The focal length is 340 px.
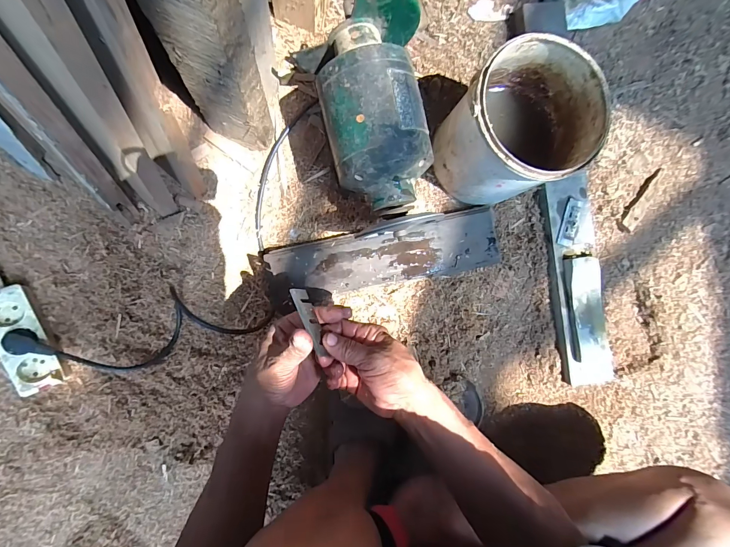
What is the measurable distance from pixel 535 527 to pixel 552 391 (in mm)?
327

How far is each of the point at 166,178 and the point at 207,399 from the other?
0.37m

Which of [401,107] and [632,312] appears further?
[632,312]

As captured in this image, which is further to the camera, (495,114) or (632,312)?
(632,312)

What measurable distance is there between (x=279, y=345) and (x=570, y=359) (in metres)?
0.49

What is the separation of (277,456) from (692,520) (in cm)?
56.5

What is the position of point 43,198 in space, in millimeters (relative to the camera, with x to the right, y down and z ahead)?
(-510, -119, 538)

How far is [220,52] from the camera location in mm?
370

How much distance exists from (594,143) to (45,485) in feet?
2.99

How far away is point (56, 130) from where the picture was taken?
0.37 metres

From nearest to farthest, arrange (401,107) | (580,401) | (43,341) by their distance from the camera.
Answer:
1. (401,107)
2. (43,341)
3. (580,401)

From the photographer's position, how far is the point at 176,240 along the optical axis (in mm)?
549

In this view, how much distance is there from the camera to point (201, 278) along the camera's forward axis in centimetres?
56.4

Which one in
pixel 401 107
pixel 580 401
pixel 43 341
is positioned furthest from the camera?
pixel 580 401

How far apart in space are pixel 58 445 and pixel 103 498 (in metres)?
0.11

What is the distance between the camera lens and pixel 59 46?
251 mm

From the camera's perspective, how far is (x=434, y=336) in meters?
0.59

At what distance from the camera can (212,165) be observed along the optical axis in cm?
55.9

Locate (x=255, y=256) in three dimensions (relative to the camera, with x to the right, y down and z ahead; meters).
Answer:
(-0.185, -0.029, 0.573)

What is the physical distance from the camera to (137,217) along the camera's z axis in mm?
546

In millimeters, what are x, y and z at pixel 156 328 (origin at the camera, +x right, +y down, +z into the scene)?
(-338, 89, 551)

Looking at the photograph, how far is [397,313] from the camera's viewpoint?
56.2cm

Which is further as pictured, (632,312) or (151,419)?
(632,312)
